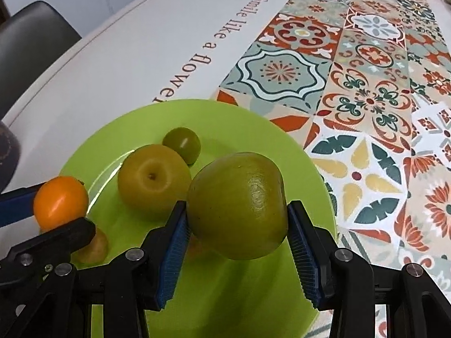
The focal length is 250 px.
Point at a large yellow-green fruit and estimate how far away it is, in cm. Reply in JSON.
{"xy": [235, 197], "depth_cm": 9.4}
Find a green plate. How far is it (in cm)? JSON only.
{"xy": [231, 319], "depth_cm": 12.4}
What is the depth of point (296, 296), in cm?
12.3
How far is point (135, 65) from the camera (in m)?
0.28
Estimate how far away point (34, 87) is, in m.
0.28
